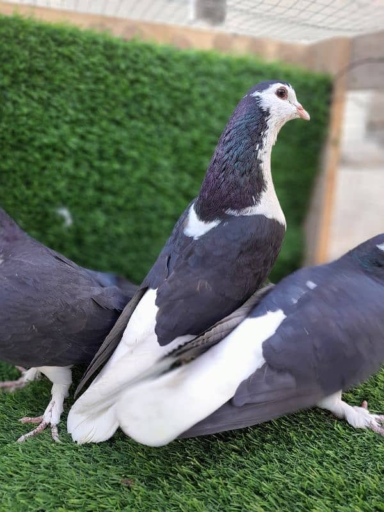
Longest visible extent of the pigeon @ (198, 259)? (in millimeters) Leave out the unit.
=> 330
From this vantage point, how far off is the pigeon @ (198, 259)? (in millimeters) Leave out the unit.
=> 515
